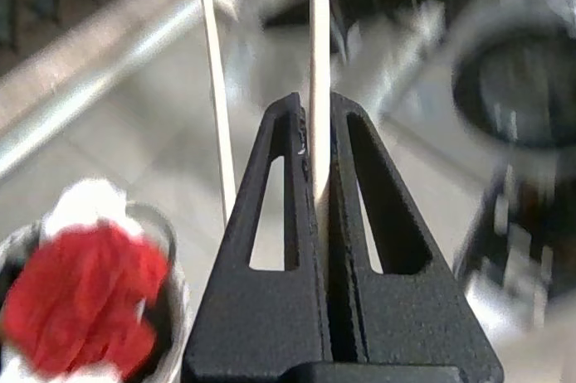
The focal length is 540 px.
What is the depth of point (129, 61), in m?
1.485
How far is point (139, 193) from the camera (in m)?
1.526
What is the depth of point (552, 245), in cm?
64.0
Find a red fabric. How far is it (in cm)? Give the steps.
Position in the image: (70, 322)
Opposite edges: (69, 372), (96, 227)
Span in the image = √((96 − 69)² + (372 − 227)²) = 147 px
Actual span ≈ 22.8 cm
Distance = focal length × actual span ÷ span in the image = 540 × 22.8 ÷ 147 = 83.8 cm
